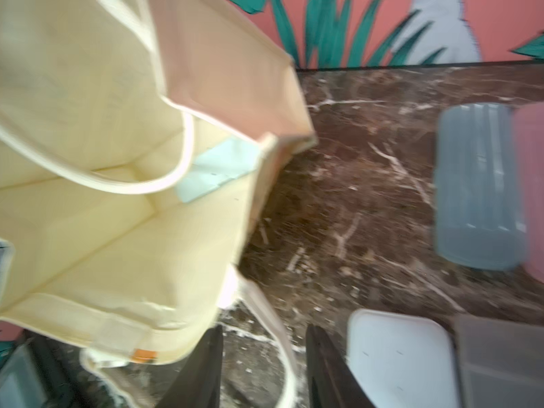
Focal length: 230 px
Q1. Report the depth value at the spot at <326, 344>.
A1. 7.9 centimeters

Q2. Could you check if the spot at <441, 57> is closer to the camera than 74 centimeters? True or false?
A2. true

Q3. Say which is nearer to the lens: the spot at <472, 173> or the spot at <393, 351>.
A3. the spot at <393, 351>

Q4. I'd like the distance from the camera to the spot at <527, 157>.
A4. 28.9 centimeters

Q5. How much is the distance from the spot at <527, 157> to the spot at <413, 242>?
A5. 15.8 centimeters

